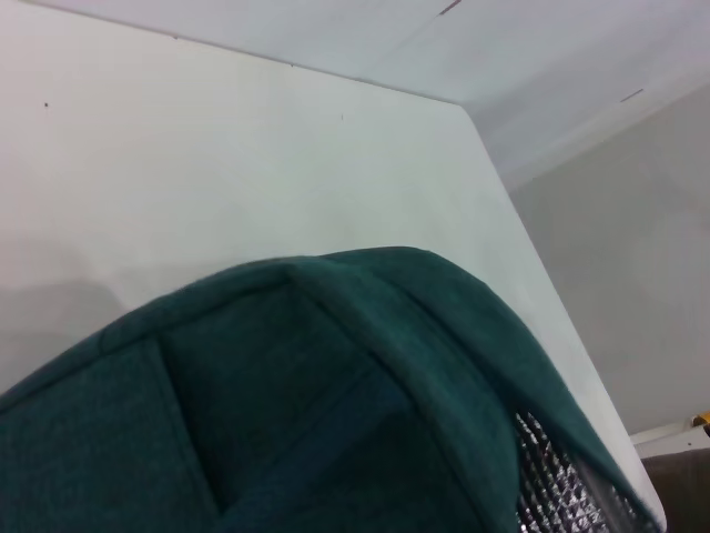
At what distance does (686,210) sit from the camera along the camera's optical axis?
4.712 ft

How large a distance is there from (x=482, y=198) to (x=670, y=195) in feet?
2.750

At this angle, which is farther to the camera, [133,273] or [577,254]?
[577,254]

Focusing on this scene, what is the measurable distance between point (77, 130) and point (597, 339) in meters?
1.474

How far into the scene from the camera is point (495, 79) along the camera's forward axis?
0.829 m

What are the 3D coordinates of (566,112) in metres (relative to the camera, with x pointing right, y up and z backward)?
(0.360, 0.259, -1.124)

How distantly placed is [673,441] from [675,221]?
0.554 meters

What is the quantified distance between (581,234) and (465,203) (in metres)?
0.904

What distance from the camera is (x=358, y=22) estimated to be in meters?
0.563

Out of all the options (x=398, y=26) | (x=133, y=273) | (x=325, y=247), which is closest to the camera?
(x=133, y=273)

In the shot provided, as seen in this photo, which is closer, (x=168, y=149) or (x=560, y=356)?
(x=168, y=149)

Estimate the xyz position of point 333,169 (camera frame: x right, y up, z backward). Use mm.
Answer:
(-12, 85, -570)

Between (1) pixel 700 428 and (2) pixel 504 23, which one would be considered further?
(1) pixel 700 428

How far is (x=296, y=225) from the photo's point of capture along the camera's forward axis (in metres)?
0.497

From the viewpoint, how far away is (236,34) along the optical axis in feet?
1.669

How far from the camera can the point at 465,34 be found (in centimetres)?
67.1

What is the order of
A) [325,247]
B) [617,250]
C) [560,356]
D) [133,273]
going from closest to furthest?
[133,273] → [325,247] → [560,356] → [617,250]

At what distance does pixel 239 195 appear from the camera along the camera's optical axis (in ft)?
1.511

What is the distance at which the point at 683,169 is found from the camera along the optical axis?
1.420m

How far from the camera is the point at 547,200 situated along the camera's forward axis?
1.582 meters

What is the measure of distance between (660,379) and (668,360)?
57 millimetres

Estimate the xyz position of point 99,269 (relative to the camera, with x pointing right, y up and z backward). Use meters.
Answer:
(-0.128, 0.000, -0.350)

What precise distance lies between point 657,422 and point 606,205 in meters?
0.571
